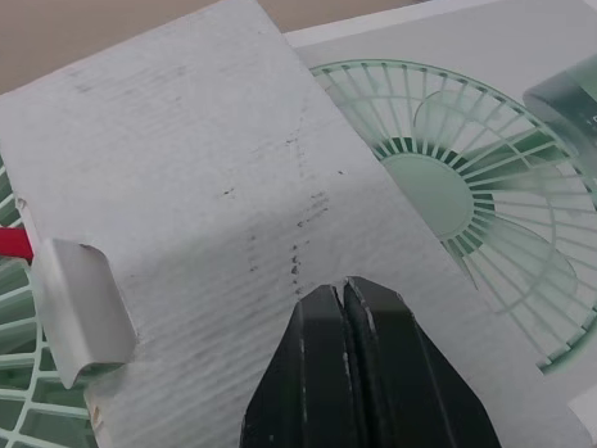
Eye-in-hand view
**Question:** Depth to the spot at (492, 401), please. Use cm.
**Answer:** 9.7 centimeters

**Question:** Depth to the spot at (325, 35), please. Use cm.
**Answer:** 17.2 centimeters

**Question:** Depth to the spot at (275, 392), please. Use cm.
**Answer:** 6.7 centimeters

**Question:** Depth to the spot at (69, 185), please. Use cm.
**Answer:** 12.3 centimeters

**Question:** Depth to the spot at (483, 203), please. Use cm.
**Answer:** 13.9 centimeters

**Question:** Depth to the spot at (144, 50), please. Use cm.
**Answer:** 14.8 centimeters

